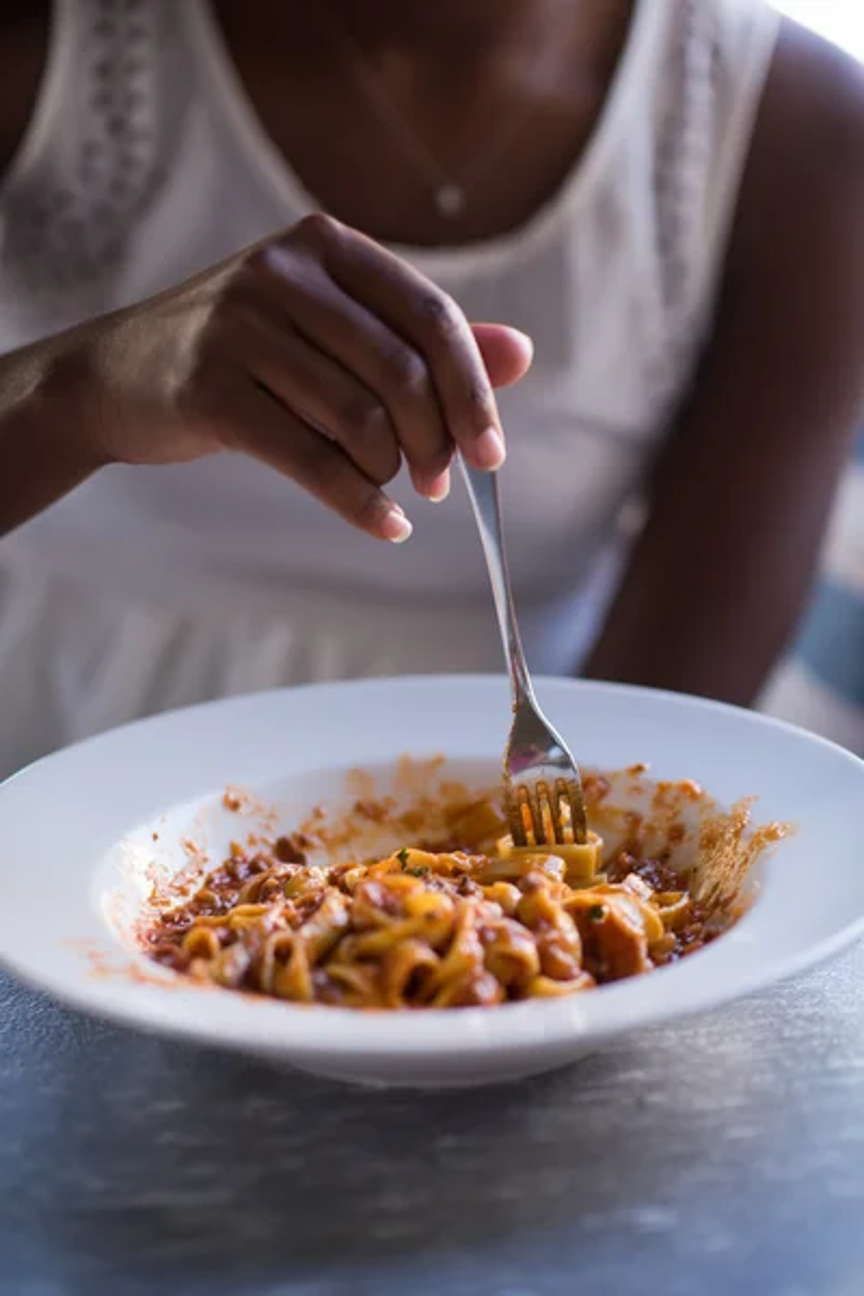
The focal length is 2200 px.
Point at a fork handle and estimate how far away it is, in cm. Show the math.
Location: (497, 573)
Edges: (461, 456), (525, 698)
Apparent size = √((525 − 461)² + (698 − 456)²) = 250 px
True size ≈ 7.5 cm
Distance = focal length × true size ÷ apparent size = 2200 × 7.5 ÷ 250 = 66.0 cm
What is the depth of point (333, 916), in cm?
57.4
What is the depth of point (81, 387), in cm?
73.3
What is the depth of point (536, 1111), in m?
0.547
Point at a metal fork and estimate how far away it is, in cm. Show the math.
Location: (530, 729)
Edges: (461, 456), (551, 841)
Apparent size = √((551 − 461)² + (841 − 456)²) = 395 px
True size ≈ 12.2 cm
Distance = focal length × true size ÷ apparent size = 2200 × 12.2 ÷ 395 = 67.9 cm
